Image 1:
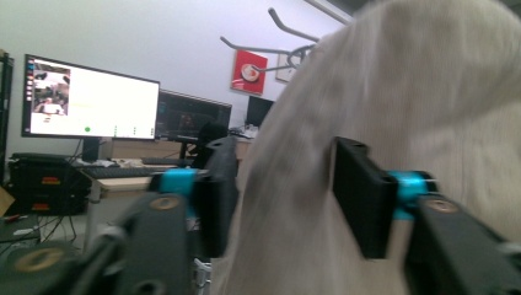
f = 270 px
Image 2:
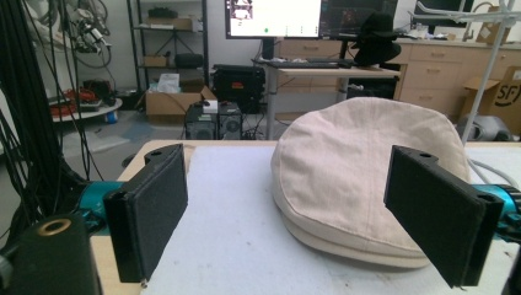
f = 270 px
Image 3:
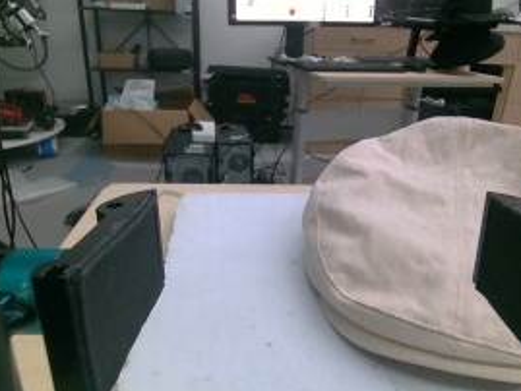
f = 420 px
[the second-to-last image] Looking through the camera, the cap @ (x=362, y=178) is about 26 cm away.
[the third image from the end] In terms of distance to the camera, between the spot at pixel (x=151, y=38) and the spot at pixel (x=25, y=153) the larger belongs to the spot at pixel (x=151, y=38).
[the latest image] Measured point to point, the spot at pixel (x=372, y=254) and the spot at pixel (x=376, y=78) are 133 cm apart.
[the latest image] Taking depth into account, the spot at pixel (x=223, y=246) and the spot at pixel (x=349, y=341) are 13 cm apart.
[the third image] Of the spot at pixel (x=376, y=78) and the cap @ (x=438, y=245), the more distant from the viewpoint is the spot at pixel (x=376, y=78).
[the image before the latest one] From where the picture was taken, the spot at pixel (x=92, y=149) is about 190 cm away.
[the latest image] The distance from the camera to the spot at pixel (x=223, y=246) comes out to 34 cm.
